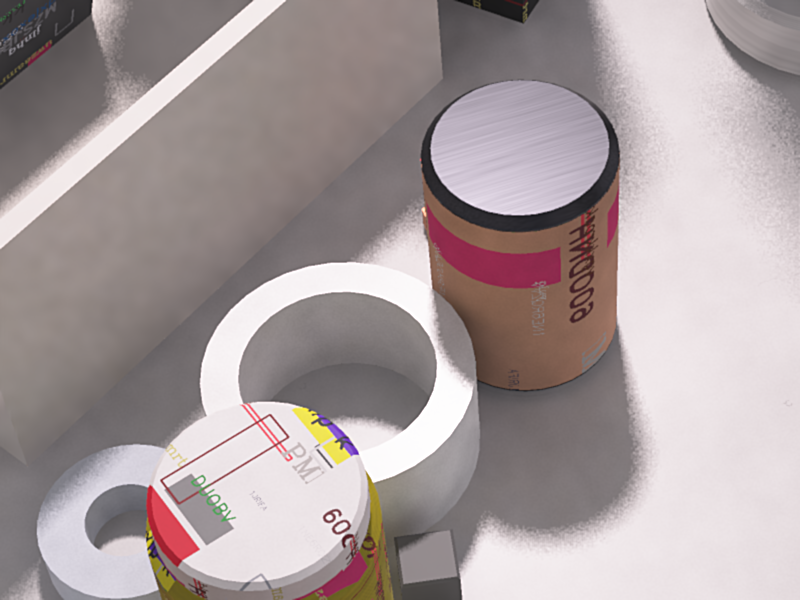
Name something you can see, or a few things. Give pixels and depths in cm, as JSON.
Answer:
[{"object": "cube", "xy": [428, 566], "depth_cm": 82.3}]

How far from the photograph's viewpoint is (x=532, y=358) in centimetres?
87.2

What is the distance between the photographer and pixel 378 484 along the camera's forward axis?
2.686 ft

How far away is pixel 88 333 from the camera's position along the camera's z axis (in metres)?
0.88

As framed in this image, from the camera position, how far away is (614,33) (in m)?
1.01

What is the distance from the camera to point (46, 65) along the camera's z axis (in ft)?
3.33

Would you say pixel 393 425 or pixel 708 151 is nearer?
pixel 393 425

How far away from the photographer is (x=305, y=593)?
0.69 meters

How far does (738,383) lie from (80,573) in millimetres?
269

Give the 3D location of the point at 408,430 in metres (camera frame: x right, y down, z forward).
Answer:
(0.003, 0.048, 0.829)

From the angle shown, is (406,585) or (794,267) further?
(794,267)

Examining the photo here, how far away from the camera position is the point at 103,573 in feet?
2.74

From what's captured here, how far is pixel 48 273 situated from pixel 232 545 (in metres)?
0.18

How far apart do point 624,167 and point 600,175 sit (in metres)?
0.15

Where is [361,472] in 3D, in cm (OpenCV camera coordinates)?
(-1.2, 5.4, 70.4)

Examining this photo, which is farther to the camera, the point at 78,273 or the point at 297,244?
the point at 297,244

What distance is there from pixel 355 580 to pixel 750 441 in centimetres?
23.1

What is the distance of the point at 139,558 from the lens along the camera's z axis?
0.84 metres
